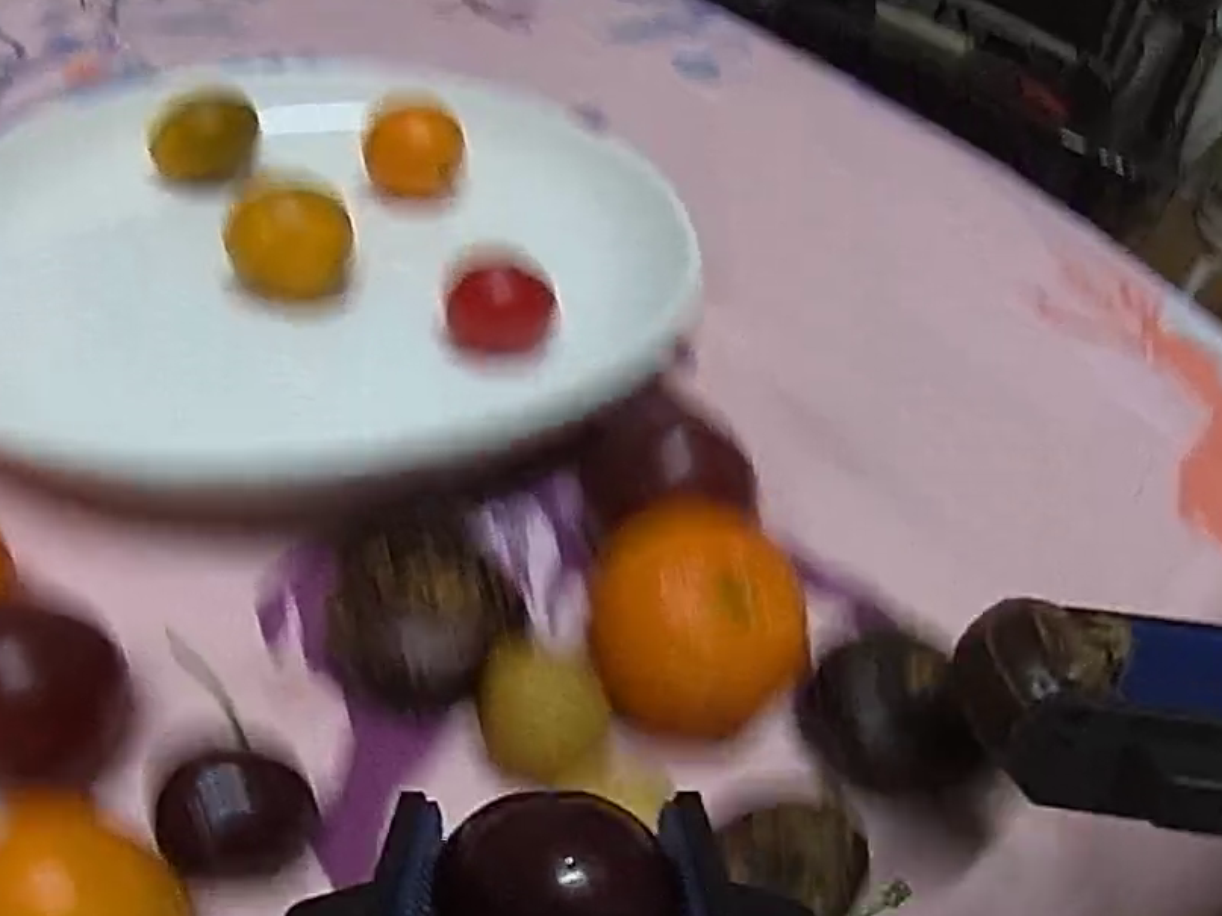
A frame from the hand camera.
Looking at the large orange, how wide is it?
[A] 1.3 cm [B] 4.2 cm [C] 2.4 cm [D] 7.6 cm
B
Identify whichever of the dark red cherry and the large orange lies farther from the camera.
[A] the large orange [B] the dark red cherry
A
Between the white oval plate at (76, 356) and the dark red cherry at (556, 912), how far is it?
[A] 33.2 cm [B] 51.0 cm [C] 78.4 cm [D] 21.6 cm
D
How far off is the white oval plate from whoever took this picture?
[A] 23.5 cm [B] 10.0 cm [C] 15.3 cm
A
